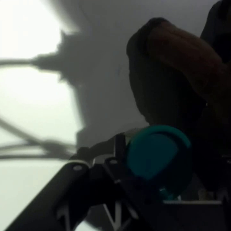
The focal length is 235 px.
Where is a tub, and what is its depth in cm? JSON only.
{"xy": [155, 150], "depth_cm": 16.3}
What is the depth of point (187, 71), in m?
0.16
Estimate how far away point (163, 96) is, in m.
0.22
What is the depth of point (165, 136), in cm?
16.4
